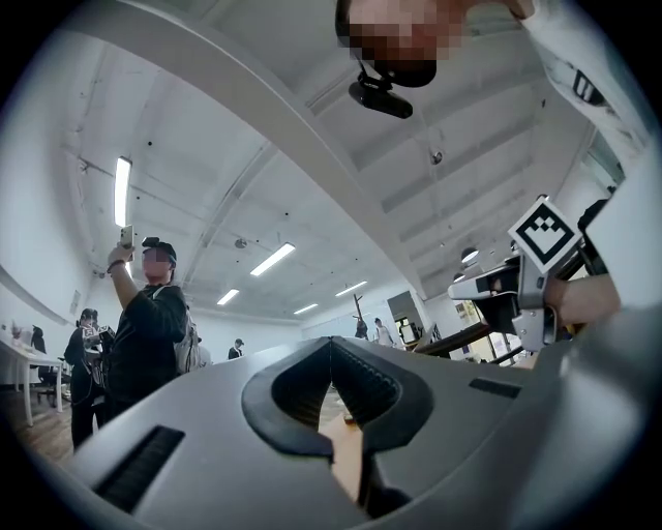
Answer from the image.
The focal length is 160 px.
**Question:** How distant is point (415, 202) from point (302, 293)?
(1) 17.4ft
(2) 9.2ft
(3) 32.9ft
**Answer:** (1) 17.4ft

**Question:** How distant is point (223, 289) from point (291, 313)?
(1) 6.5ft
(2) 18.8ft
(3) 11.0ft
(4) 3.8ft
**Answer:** (3) 11.0ft

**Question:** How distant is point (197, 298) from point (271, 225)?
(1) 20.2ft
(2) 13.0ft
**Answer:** (2) 13.0ft

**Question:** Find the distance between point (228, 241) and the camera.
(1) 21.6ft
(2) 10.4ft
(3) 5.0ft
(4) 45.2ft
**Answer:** (2) 10.4ft

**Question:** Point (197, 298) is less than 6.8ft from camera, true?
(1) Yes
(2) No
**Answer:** (2) No

